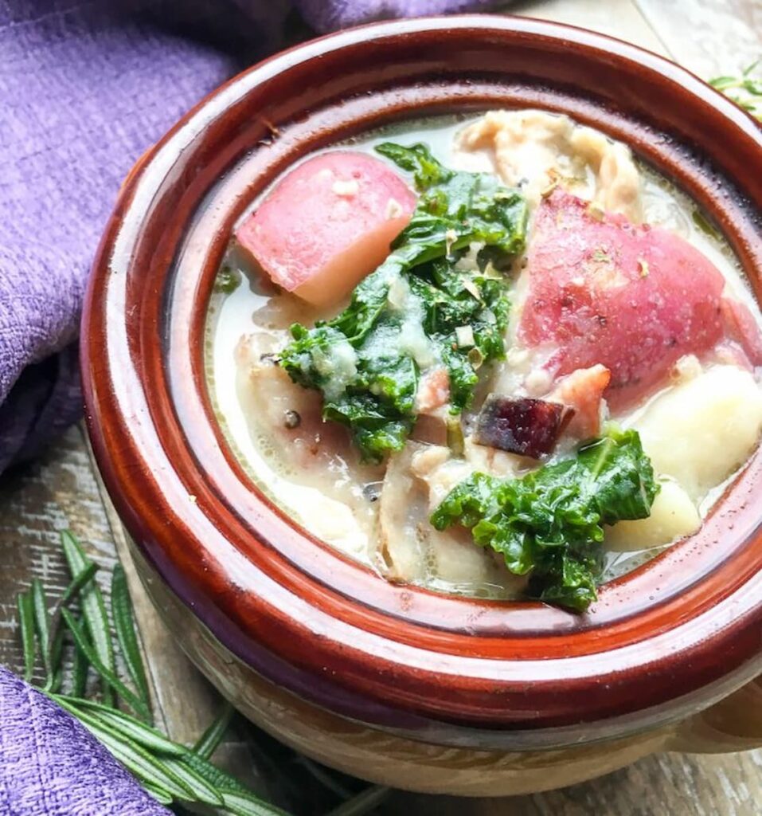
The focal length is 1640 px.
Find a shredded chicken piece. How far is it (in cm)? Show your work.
Pixel: (558, 158)
Endpoints: (469, 127), (639, 189)
Apparent size = √((639 − 469)² + (189 − 127)²) = 181 px
Real size ≈ 3.3 cm
Distance = focal length × real size / apparent size = 1640 × 3.3 / 181 = 29.9 cm
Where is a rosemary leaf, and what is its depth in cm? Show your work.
Pixel: (91, 608)
Endpoints: (69, 531), (111, 701)
Apparent size = √((111 − 69)² + (701 − 531)²) = 175 px
Real size ≈ 3.2 cm
Distance = focal length × real size / apparent size = 1640 × 3.2 / 175 = 30.0 cm
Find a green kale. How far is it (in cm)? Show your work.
Pixel: (417, 307)
Endpoints: (349, 427), (493, 179)
Apparent size = √((493 − 349)² + (427 − 179)²) = 287 px
Real size ≈ 4.7 cm
Distance = focal length × real size / apparent size = 1640 × 4.7 / 287 = 26.9 cm
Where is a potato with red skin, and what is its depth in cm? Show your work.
Pixel: (617, 296)
Endpoints: (530, 241), (705, 351)
Apparent size = √((705 − 530)² + (351 − 241)²) = 207 px
Real size ≈ 3.4 cm
Distance = focal length × real size / apparent size = 1640 × 3.4 / 207 = 26.9 cm
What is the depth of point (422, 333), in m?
0.267
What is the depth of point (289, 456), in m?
0.269
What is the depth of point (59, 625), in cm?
29.9
